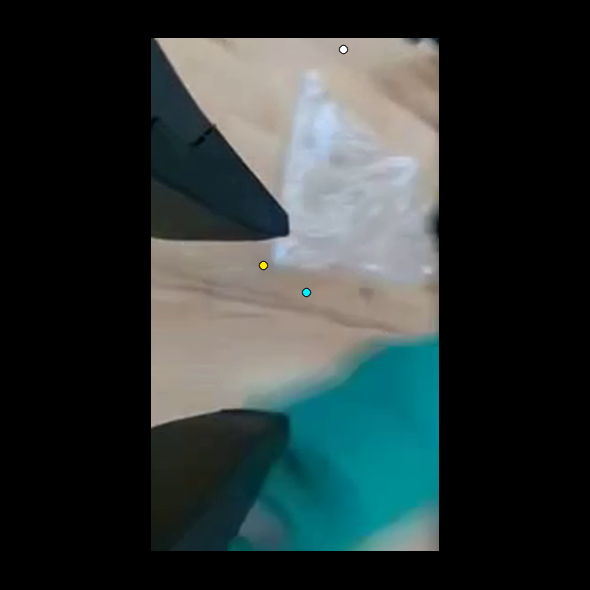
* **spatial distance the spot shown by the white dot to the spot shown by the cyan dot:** 0.22 m.
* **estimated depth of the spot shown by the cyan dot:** 0.45 m.
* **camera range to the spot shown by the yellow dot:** 0.42 m.
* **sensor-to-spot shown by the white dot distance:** 0.50 m.
